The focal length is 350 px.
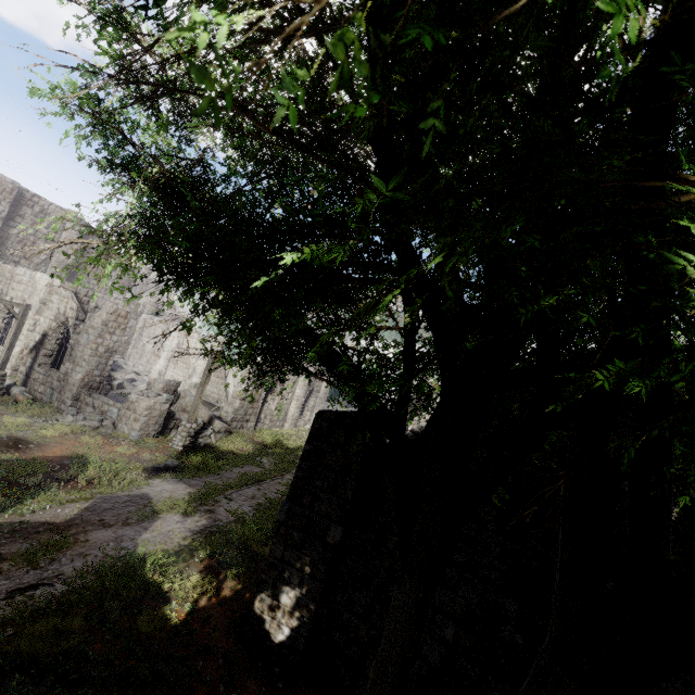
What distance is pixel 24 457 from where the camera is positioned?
11.1 metres

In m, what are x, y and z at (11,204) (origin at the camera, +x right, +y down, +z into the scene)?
(-24.38, -10.36, 25.20)

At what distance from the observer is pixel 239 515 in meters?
11.3

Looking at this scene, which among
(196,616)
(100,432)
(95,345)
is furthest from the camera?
(95,345)

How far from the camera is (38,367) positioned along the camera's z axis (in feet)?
62.8

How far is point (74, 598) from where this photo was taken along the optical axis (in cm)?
651

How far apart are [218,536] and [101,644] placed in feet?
12.7

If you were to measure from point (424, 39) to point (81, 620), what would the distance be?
8.74 meters

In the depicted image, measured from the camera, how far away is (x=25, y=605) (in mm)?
5965

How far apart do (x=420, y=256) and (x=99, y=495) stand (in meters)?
11.8

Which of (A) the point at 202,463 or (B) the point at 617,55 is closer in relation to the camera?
(B) the point at 617,55

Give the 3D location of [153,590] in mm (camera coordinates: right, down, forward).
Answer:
(-3955, 4952, 7090)

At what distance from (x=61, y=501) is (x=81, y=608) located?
13.3 ft

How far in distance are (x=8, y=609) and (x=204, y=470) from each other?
27.7ft

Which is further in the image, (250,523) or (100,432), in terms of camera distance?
(100,432)

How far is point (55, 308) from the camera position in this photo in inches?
771

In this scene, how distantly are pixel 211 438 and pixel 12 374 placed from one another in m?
11.7

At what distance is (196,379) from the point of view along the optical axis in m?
32.5

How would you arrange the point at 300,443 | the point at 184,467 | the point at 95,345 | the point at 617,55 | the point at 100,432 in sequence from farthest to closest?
the point at 300,443
the point at 95,345
the point at 100,432
the point at 184,467
the point at 617,55

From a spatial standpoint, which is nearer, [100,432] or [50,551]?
[50,551]

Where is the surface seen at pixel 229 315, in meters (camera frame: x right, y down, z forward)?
(-1.10, -0.30, 3.25)

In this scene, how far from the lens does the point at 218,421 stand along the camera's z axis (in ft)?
67.3

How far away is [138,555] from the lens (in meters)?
7.39
